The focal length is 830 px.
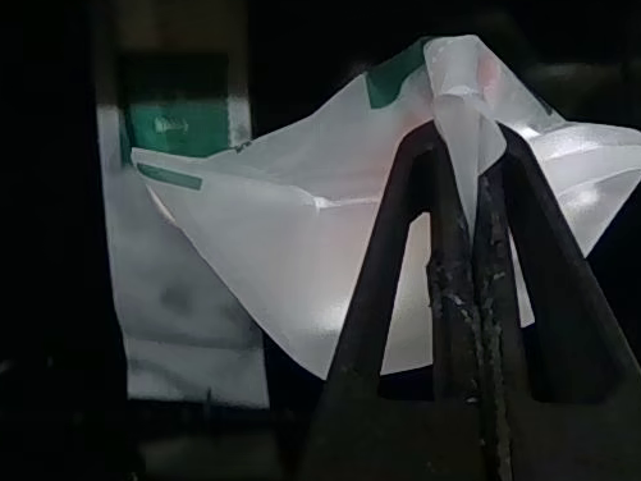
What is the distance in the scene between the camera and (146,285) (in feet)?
0.721

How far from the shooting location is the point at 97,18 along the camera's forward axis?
0.201 metres

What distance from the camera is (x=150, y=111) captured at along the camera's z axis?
0.205 meters

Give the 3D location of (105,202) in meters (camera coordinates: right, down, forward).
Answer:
(-0.054, -0.010, 0.217)

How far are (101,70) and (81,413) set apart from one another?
3.74 inches

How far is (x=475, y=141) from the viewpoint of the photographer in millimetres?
120

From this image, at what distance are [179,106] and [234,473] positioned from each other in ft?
0.303

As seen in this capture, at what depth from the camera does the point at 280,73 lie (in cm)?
19.2

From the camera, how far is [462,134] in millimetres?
122

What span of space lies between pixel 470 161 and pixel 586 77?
6.8 cm

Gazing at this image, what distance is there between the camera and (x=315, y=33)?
0.188 metres

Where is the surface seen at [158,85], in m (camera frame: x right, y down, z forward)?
(-0.039, -0.037, 0.202)

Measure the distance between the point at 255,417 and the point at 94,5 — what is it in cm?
11.0

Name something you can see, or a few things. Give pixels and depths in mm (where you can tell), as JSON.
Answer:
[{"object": "green label", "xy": [179, 122], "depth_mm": 203}, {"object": "white sachet", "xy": [340, 227]}]

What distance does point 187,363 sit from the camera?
223mm
